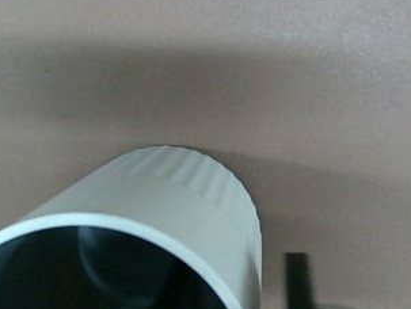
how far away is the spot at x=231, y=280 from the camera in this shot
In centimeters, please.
around 13.6 cm
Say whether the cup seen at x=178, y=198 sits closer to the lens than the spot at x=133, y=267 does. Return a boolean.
true
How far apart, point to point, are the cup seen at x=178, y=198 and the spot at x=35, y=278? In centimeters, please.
around 7.1 cm
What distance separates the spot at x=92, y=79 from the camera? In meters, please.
around 0.217 m
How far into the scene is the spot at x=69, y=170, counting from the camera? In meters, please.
around 0.226 m
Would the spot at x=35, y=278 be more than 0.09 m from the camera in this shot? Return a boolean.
true
